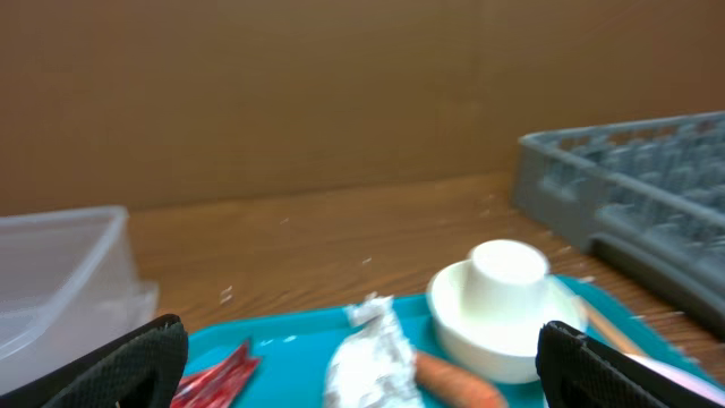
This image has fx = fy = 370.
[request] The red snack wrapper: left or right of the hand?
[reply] Left.
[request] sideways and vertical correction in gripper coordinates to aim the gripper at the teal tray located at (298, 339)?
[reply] 5.9 centimetres to the left, 18.4 centimetres down.
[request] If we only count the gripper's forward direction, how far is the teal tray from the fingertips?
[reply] Approx. 17.4 centimetres.
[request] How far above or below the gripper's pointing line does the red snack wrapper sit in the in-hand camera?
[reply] 16.4 centimetres down.
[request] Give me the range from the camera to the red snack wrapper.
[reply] Approx. 26.4 centimetres.
